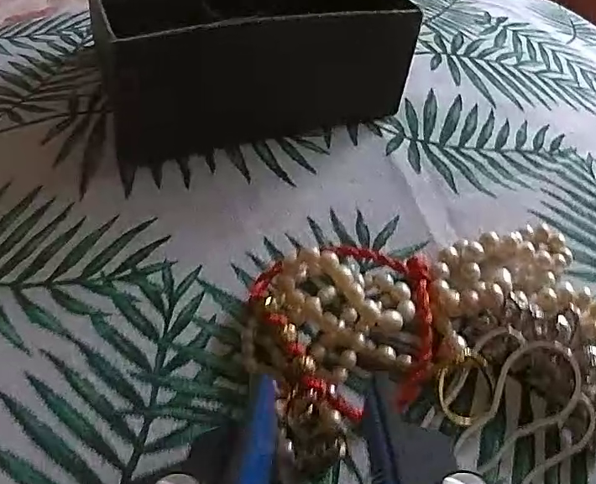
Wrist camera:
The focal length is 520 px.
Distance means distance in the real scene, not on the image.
| the point at (439, 468) ↔ the point at (149, 75) distance | 15.1 centimetres |
| the point at (128, 438) ↔ the point at (60, 117) distance | 15.7 centimetres |
| the point at (302, 327) ↔ the point at (559, 248) distance | 10.8 centimetres |
| the point at (516, 450)/the point at (559, 248) closer to camera | The point at (516, 450) |
| the point at (60, 117) range from camera | 21.7 centimetres |
| sensor-to-point at (128, 438) distance | 12.6 centimetres |
| farther of the point at (149, 75) and the point at (439, 468) | The point at (149, 75) |
